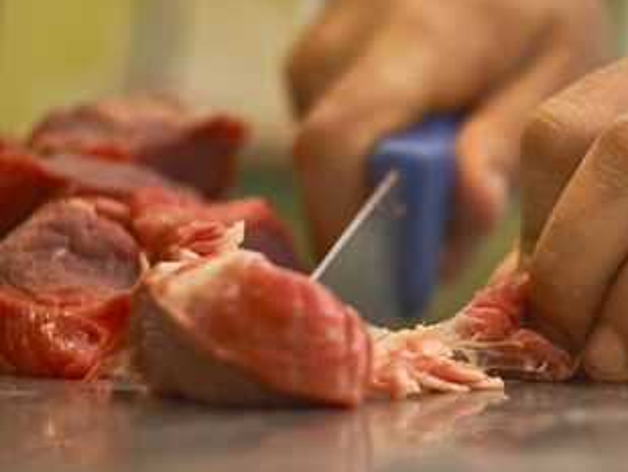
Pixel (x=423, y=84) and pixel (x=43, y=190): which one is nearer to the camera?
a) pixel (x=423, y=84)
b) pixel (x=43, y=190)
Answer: b
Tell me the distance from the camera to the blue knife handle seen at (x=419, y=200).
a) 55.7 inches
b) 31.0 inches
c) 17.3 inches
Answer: b
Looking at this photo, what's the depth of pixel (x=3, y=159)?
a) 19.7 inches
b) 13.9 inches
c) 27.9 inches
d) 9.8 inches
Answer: c
